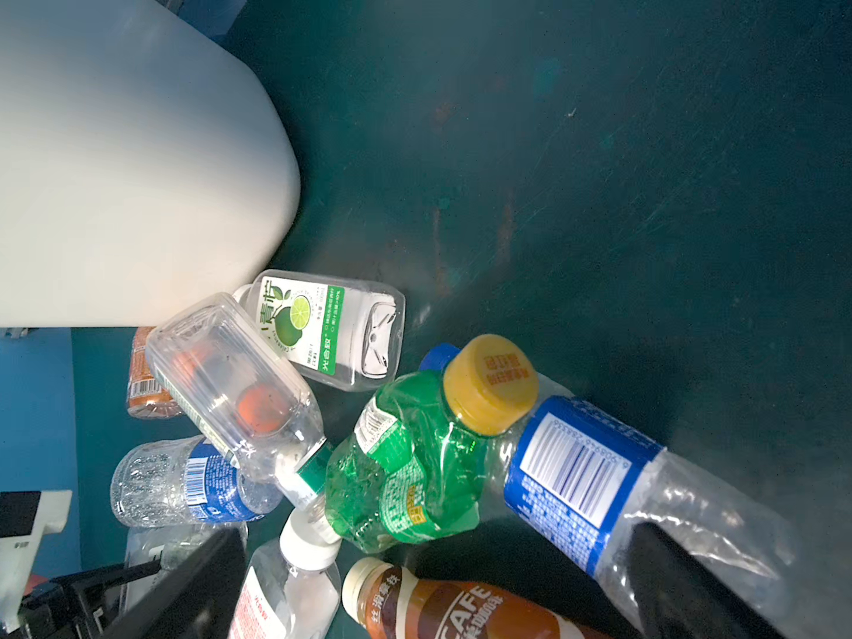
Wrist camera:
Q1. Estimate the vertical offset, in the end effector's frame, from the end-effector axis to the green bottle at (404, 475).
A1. Down 5.2 centimetres.

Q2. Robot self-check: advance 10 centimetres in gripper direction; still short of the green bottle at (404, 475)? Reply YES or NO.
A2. NO.

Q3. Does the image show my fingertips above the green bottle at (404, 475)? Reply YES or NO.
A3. NO.

